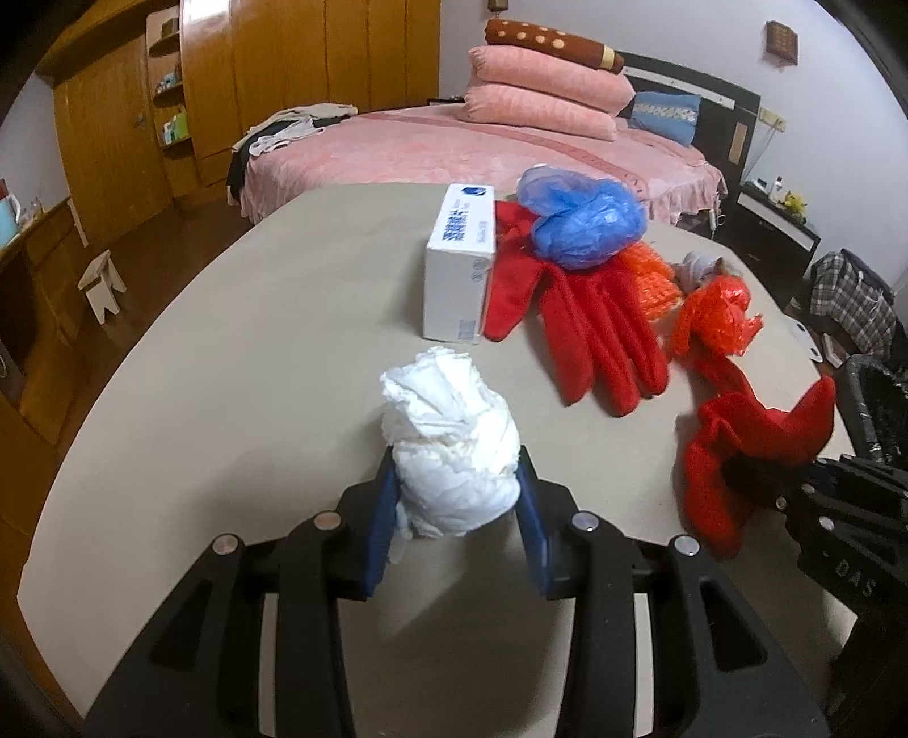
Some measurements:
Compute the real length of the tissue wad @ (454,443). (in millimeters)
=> About 59 mm
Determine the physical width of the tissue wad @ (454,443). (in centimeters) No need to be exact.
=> About 4 cm
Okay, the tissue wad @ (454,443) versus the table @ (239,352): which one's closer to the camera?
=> The tissue wad
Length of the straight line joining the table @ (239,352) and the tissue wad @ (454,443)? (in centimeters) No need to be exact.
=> About 16 cm
